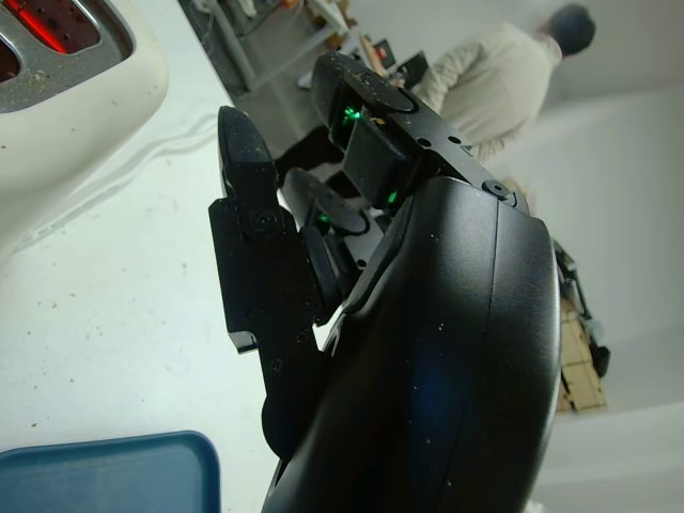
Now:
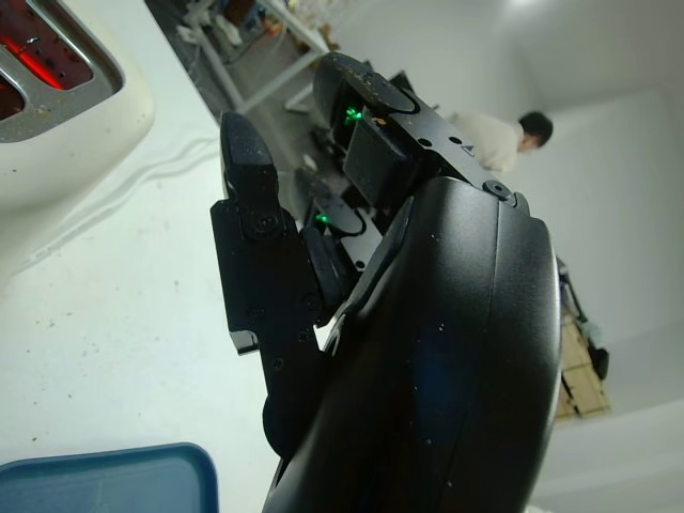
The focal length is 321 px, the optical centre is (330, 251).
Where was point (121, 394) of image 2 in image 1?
[125, 380]
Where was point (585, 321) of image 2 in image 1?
[589, 318]
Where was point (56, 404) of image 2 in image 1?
[57, 389]
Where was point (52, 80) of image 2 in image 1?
[55, 42]
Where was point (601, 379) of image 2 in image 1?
[600, 377]
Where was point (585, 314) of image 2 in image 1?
[589, 311]
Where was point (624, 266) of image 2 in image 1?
[634, 266]
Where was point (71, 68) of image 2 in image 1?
[76, 30]
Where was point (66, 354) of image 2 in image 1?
[69, 337]
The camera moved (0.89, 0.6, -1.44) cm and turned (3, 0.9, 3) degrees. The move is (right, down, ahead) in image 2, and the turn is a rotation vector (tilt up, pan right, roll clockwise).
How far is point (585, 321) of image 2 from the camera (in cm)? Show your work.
Same point in image 1: (589, 318)
Lens distortion: small
Without the rotation = (589, 318) rotated by (-3, -0.9, -3) degrees = (587, 321)
Disparity in x = 587 - 585 = 2 px, too small to triangulate
Depth: about 328.6 cm
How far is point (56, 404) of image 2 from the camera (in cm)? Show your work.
Same point in image 1: (57, 389)
Lens distortion: small
Without the rotation = (57, 389) rotated by (-3, -0.9, -3) degrees = (49, 426)
Disparity in y = 426 - 404 = 22 px
Pixels from centre = 426 - 251 = 175 px
Depth = (focal length * move down - pixels from centre * move ahead) / disparity = (321 * 0.6 - 175 * (-1.44)) / 22 = (192.6 - (-252)) / 22 = 444.6 / 22 = 20.2 cm
